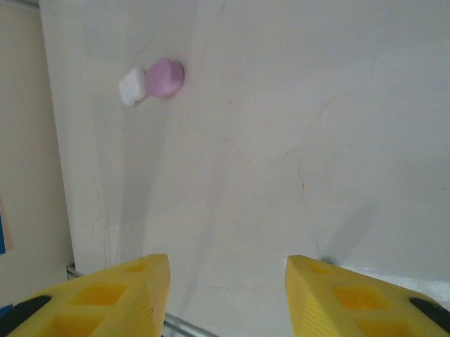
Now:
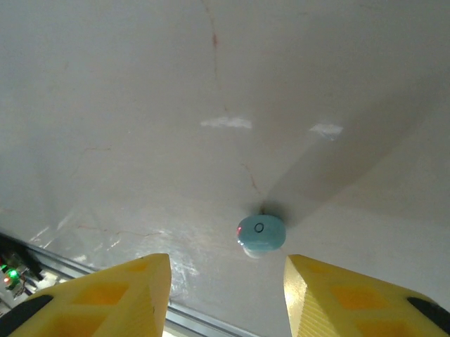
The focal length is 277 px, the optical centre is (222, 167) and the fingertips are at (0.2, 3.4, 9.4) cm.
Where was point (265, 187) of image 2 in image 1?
[322, 242]
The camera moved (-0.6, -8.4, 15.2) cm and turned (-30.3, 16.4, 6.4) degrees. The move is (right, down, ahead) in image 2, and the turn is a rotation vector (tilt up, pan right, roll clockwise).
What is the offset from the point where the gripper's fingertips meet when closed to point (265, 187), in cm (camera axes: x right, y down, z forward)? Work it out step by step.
Same point in image 1: (322, 242)
Lens distortion: small
Corrected for the turn = (322, 242) rotated by (30.3, -16.4, -6.4) degrees = (237, 84)
Parallax in y = 84 - 187 = -103 px
Pixels from centre = 84 - 167 = -83 px
Depth = (focal length * move down - pixels from centre * move ahead) / parallax = (277 * (-8.4) - (-83) * 15.2) / (-103) = (-2326.8 - (-1261.6)) / (-103) = -1065.2 / (-103) = 10.3 cm
Right of the camera = (x - centre x) * depth / focal length = (265 - 222) * 10.3 / 277 = 1.6 cm
Down from the camera = (y - centre y) * depth / focal length = (187 - 167) * 10.3 / 277 = 0.7 cm
Offset = (right, down, depth) - fingertips = (1.6, 0.7, 10.3) - (0.2, 3.4, 9.4) = (1.4, -2.7, 0.9) cm
Would closing now pinch that exact spot? no
